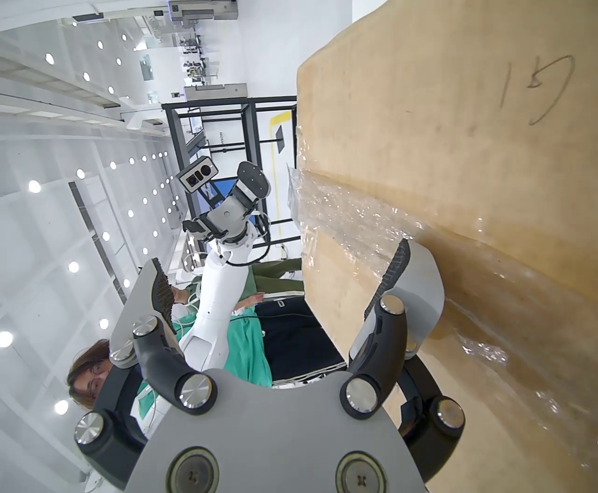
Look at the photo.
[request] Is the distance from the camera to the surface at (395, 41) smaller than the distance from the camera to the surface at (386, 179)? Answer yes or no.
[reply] yes
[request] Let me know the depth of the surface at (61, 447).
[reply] Maybe 2546 millimetres.
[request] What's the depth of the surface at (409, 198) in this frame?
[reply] The surface at (409, 198) sits about 91 millimetres away.
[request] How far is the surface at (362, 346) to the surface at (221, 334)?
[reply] 507 millimetres
